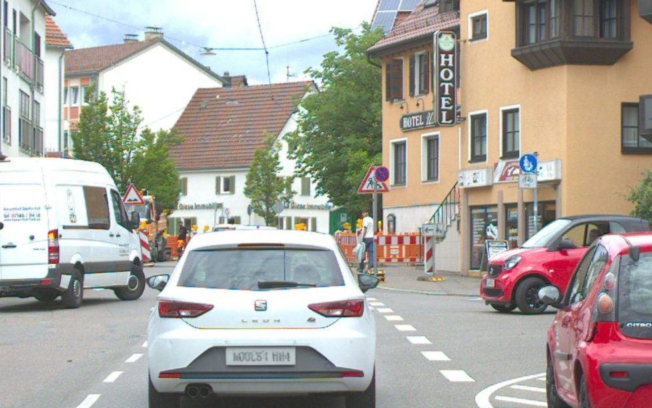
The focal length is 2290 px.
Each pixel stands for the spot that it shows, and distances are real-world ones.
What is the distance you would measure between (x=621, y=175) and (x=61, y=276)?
22.6 meters

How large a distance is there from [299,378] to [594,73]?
138 ft

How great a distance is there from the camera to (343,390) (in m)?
16.4

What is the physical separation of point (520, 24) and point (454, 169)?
43.7ft

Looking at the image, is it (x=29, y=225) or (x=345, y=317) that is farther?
(x=29, y=225)

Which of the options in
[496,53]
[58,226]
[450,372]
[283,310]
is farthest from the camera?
[496,53]

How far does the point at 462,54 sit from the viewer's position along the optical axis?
63.0m

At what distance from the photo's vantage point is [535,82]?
60.3 m

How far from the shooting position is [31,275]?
38931 millimetres

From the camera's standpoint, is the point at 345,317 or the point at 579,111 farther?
the point at 579,111

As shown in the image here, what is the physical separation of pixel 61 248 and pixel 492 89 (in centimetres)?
2590

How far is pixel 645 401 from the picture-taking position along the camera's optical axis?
48.9 ft

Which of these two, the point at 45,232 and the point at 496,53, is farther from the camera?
the point at 496,53

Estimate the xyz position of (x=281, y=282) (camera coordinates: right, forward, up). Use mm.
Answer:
(-323, 16425, -563)

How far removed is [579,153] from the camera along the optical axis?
57.8 meters

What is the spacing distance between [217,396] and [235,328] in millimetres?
541

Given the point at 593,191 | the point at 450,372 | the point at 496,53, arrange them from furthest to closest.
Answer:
1. the point at 496,53
2. the point at 593,191
3. the point at 450,372

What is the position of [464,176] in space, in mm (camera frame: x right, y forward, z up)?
(4391, 72235, 848)

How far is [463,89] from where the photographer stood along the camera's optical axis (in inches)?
2474

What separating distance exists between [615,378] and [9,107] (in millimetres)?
63626

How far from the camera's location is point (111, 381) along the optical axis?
70.3 ft

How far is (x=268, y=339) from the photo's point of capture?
1629cm

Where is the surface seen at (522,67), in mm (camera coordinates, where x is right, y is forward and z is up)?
(5236, 61055, 3615)
